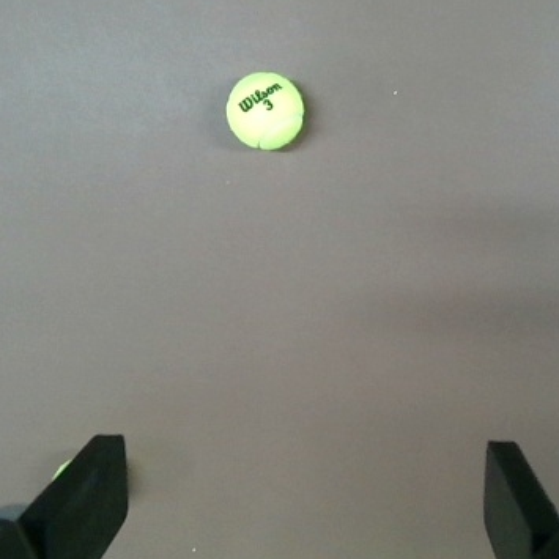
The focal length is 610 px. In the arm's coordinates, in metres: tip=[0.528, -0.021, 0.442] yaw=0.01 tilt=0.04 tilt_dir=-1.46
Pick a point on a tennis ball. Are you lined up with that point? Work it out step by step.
Tennis ball: pixel (265, 107)
Spot straight below the gripper: (333, 248)
Gap right in the picture: about -0.054 m
Gap up in the picture: about 0.134 m
Picture right, in the arm's axes = (cos(yaw), sin(yaw)) = (cos(0.01), sin(0.01)) = (1.000, 0.010)
Picture up, in the arm's axes = (-sin(yaw), cos(yaw)) = (-0.010, 1.000)
Move = gap right * picture right + gap up * picture up = -0.054 * (1.000, 0.010) + 0.134 * (-0.010, 1.000) = (-0.055, 0.133) m
New position = tip + move = (0.528, -0.021) + (-0.055, 0.133) = (0.473, 0.112) m
Distance to move = sqrt((-0.055)^2 + 0.133^2) = 0.144 m
Lined up (within 0.02 m)? 0.144 >= 0.02, so no
